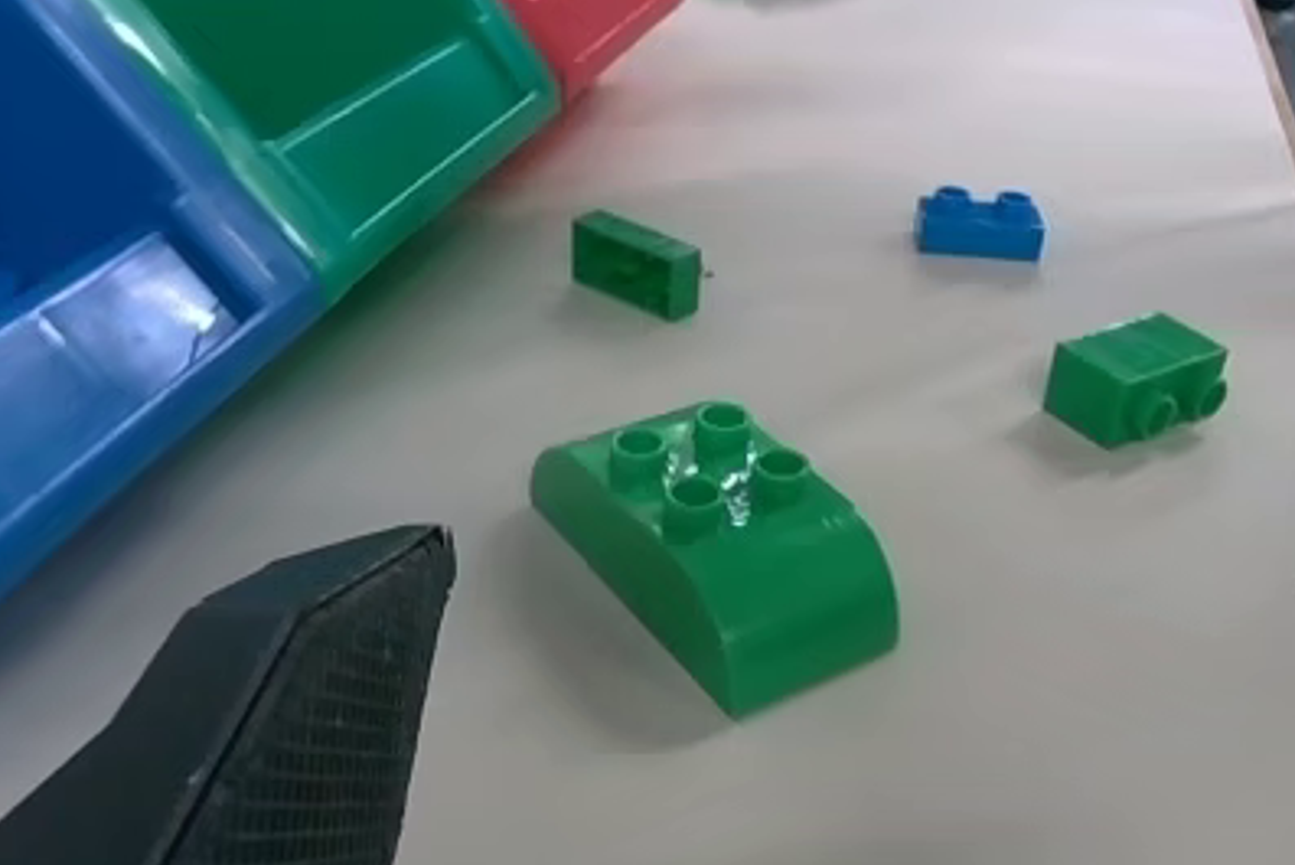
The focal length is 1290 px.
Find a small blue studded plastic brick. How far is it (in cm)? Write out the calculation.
Pixel: (973, 230)
Edges: (917, 218), (1041, 228)
Size in the image = √((1041 - 917)² + (228 - 218)²) = 124 px
Actual size ≈ 3.1 cm
Distance = focal length · actual size / size in the image = 1290 · 3.1 / 124 = 32.2 cm
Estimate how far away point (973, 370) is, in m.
0.28
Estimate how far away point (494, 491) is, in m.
0.23
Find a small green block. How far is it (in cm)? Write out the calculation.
Pixel: (1133, 380)
Edges: (1044, 407), (1223, 356)
Size in the image = √((1223 - 1044)² + (407 - 356)²) = 186 px
Actual size ≈ 3.7 cm
Distance = focal length · actual size / size in the image = 1290 · 3.7 / 186 = 25.7 cm
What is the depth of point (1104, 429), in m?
0.26
